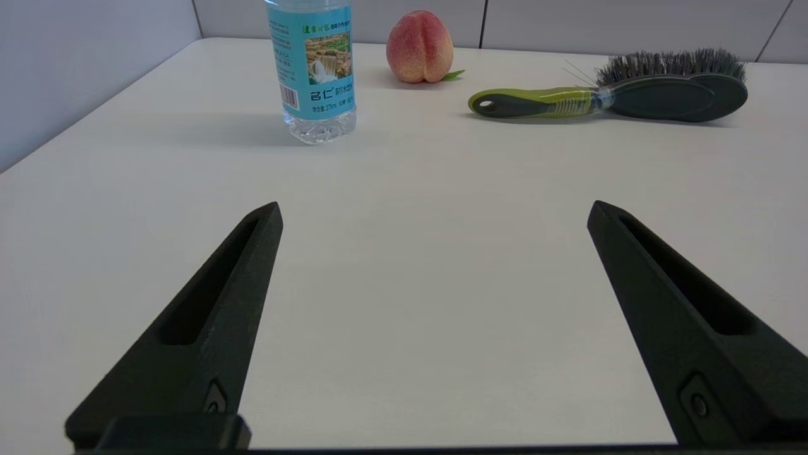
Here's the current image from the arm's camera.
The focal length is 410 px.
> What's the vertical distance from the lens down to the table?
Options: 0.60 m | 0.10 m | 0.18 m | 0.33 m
0.18 m
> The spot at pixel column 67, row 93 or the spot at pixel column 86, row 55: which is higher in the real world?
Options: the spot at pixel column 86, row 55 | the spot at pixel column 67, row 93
the spot at pixel column 86, row 55
